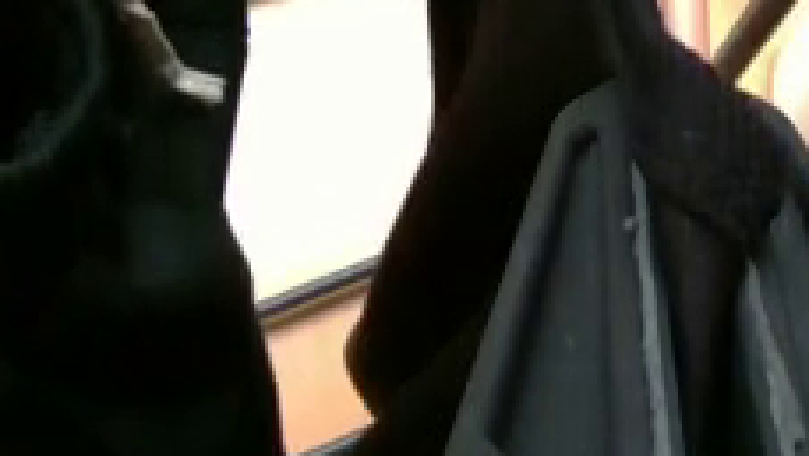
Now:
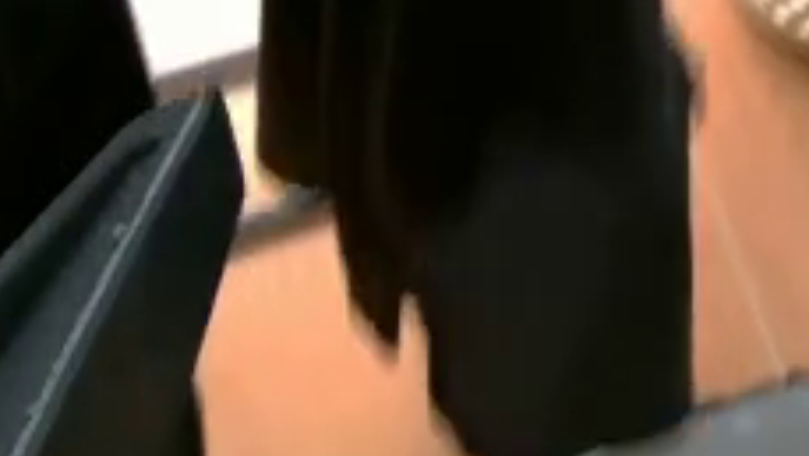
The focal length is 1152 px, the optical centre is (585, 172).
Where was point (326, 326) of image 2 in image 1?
out of view
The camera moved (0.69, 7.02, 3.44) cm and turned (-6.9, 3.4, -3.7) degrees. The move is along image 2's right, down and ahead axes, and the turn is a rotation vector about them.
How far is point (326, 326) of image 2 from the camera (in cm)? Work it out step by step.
Same point in image 1: out of view, so can't triangulate
Depth ≈ 114.7 cm
